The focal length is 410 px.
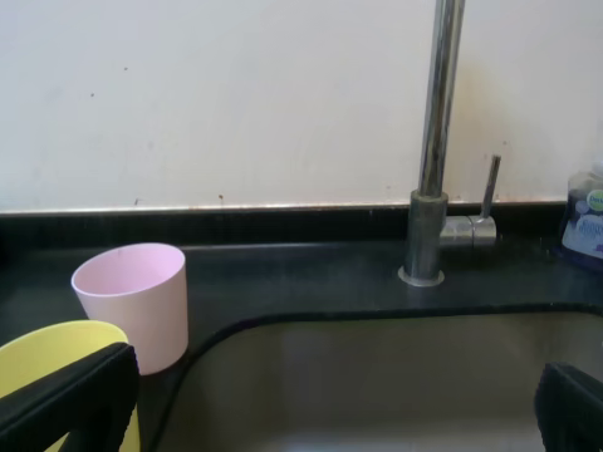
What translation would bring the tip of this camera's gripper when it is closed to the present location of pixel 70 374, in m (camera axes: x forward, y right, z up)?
(-0.014, -0.053, 0.007)

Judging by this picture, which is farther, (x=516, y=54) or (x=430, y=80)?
(x=516, y=54)

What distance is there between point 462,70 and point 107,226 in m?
0.461

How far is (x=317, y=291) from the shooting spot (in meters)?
0.432

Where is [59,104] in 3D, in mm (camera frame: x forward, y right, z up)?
(475, -264, 133)

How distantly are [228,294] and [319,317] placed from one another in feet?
0.338

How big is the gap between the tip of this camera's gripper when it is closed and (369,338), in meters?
0.315

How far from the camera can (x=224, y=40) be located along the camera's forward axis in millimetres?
447

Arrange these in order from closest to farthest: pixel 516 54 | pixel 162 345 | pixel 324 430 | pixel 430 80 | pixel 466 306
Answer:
pixel 162 345, pixel 430 80, pixel 466 306, pixel 324 430, pixel 516 54

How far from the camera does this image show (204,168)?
1.651ft

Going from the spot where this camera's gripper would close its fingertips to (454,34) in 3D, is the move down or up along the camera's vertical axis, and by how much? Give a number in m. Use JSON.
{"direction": "up", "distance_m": 0.202}

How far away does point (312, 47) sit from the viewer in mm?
448

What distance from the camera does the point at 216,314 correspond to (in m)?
0.406

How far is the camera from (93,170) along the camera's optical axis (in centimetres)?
50.5

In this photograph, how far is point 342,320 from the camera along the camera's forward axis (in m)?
0.395

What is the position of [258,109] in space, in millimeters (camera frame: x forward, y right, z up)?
(475, -48, 132)

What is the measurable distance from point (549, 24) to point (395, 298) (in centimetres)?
35.4

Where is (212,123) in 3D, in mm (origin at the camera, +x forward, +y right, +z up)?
(482, -100, 117)

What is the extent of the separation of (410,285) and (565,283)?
0.561 feet

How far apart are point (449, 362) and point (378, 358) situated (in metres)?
0.074

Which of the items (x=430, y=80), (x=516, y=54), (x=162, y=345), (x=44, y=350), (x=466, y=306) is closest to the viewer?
(x=44, y=350)

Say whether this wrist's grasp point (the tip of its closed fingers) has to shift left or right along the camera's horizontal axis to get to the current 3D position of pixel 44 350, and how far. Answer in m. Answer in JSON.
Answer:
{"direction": "left", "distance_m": 0.161}

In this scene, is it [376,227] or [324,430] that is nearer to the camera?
[324,430]

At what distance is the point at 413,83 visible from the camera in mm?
460

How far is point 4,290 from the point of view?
46.5 centimetres

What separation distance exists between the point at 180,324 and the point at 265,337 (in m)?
0.085

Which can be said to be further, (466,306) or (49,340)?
(466,306)
